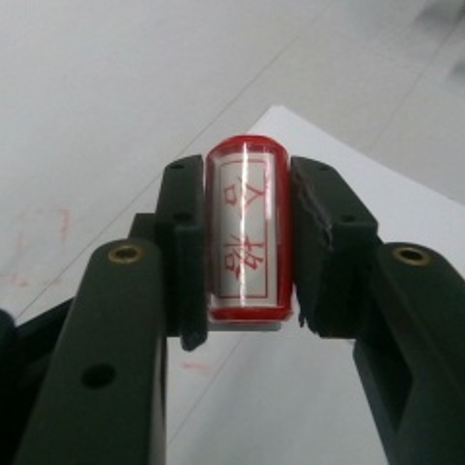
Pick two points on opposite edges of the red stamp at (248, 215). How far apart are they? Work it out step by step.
Real span: about 4.7 cm
Edge pixels: (248, 136), (248, 322)
Span in pixels = 322 - 136 = 186 px
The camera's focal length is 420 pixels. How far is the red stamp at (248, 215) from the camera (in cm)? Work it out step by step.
Distance from the camera = focal length * real span / span in pixels = 420 * 4.7 / 186 = 10.6 cm
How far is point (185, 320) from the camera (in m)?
0.091
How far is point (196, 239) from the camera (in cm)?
8.5
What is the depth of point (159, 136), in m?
0.260
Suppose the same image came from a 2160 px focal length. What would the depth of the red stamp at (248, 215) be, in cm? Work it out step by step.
Distance from the camera = focal length * real span / span in pixels = 2160 * 4.7 / 186 = 54.6 cm
